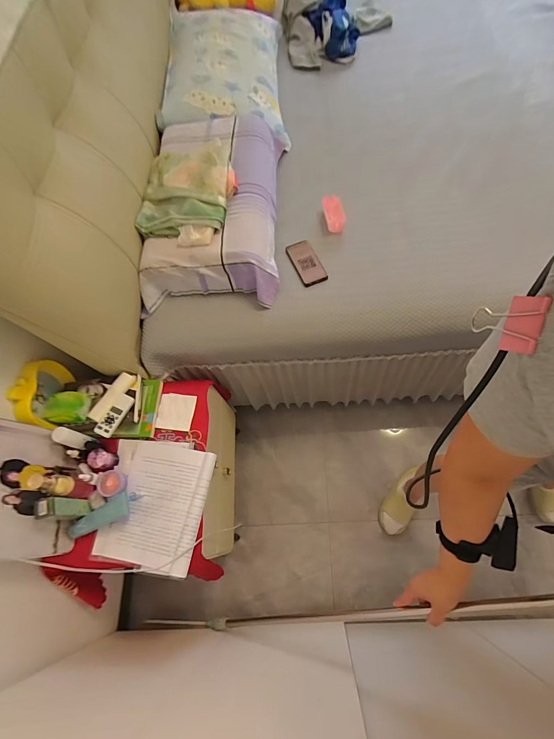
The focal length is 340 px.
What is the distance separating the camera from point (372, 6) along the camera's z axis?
1.686 meters

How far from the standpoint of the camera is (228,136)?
116.5 cm

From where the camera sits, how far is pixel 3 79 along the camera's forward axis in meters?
0.761

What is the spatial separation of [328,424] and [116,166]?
1037 mm

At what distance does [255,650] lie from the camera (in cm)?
78.6

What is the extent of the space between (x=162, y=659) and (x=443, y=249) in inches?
55.05

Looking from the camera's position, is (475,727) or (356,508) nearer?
(475,727)

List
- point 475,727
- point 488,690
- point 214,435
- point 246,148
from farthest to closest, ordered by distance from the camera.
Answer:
point 214,435, point 246,148, point 488,690, point 475,727

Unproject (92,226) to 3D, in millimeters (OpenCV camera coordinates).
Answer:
(-429, -325, 882)

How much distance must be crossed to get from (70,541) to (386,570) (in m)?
0.983

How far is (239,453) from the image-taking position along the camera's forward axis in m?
1.314

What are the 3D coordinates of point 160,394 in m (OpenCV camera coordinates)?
(-0.321, 0.082, 0.971)

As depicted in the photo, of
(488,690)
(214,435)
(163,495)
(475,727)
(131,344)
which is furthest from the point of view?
(214,435)

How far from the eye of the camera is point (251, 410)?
1373 millimetres

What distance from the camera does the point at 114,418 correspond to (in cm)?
89.6

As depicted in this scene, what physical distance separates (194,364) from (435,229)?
84.0 cm

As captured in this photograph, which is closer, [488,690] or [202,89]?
[488,690]

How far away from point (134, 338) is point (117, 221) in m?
0.295

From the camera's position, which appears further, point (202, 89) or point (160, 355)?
point (202, 89)

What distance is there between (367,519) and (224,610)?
1.929ft

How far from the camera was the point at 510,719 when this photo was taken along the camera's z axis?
43.9 cm

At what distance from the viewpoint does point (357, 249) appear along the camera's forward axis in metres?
1.051

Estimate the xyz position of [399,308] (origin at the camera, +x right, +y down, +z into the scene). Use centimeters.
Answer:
(34.8, -16.3, 95.1)
